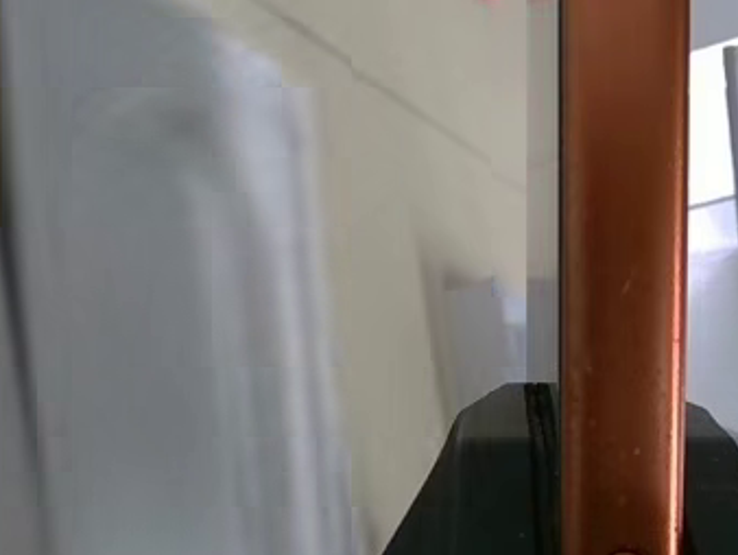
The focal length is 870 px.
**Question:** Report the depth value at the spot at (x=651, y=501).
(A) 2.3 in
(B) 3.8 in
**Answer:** (A)

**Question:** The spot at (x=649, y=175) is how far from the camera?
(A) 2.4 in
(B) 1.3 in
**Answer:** (A)

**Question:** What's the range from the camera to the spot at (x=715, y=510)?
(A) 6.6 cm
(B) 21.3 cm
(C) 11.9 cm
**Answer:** (A)

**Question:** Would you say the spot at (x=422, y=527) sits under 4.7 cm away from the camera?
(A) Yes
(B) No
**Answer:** (B)

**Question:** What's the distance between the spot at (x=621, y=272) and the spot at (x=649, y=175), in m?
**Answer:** 0.007 m

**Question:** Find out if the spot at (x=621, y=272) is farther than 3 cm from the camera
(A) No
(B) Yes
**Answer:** (B)

